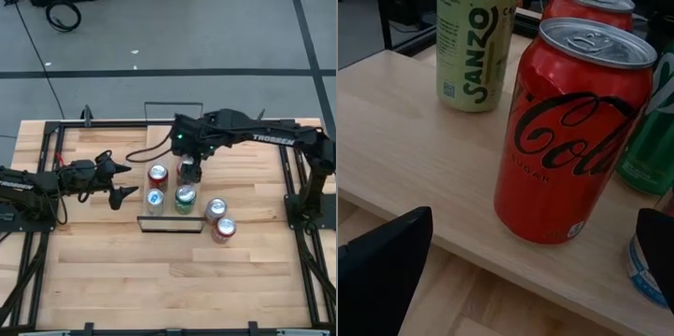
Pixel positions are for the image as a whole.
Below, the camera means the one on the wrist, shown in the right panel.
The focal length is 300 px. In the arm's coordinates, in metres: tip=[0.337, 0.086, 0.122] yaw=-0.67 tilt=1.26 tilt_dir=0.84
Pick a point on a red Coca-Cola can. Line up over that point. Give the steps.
Red Coca-Cola can: pixel (570, 131)
Where the gripper would land: (504, 326)
Gap right in the picture: about 0.013 m
Gap up in the picture: about 0.042 m
Picture right, in the arm's axes = (cos(yaw), sin(yaw)) = (cos(-0.67), sin(-0.67)) = (0.784, -0.621)
Picture up, in the arm's axes = (-sin(yaw), cos(yaw)) = (0.621, 0.784)
Move = gap right * picture right + gap up * picture up = 0.013 * (0.784, -0.621) + 0.042 * (0.621, 0.784) = (0.036, 0.025) m
Target = tip + move = (0.337, 0.086) + (0.036, 0.025) = (0.373, 0.111) m
Length of the move = sqrt(0.036^2 + 0.025^2) = 0.044 m
Lined up already (within 0.02 m)? 0.044 >= 0.02, so no
